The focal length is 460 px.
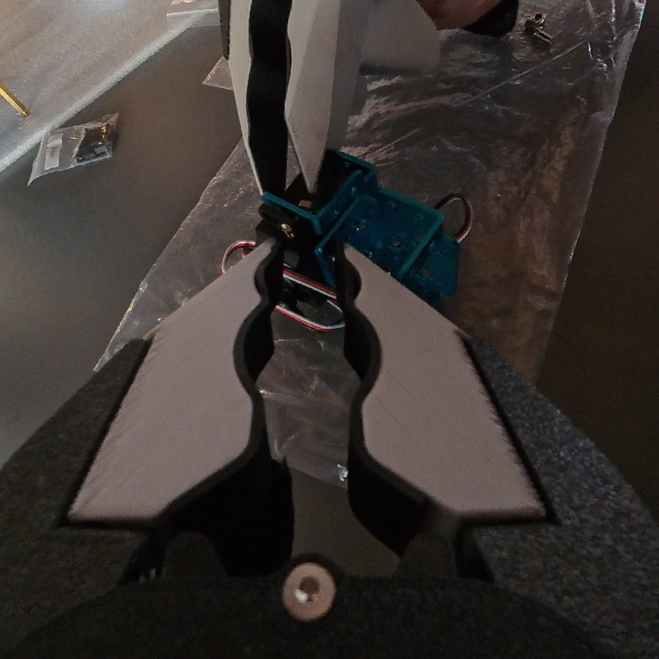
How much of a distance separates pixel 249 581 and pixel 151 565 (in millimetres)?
17

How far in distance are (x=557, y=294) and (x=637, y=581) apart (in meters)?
0.131

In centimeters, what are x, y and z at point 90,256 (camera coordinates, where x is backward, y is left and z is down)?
(-24.1, 12.9, -4.1)

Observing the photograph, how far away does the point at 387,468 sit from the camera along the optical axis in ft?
0.236

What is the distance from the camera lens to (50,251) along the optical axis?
0.251 metres

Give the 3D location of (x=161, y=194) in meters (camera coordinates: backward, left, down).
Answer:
(-0.248, 0.094, -0.077)

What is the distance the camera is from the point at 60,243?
0.251m

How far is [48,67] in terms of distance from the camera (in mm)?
327

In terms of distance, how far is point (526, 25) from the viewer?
0.756ft

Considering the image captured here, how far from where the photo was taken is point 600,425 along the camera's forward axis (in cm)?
15.5

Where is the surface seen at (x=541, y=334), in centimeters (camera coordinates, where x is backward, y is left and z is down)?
(-17.1, -7.6, 0.0)

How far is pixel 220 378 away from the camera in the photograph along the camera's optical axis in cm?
8.5

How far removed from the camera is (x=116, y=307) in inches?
8.77

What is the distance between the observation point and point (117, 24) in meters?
0.329
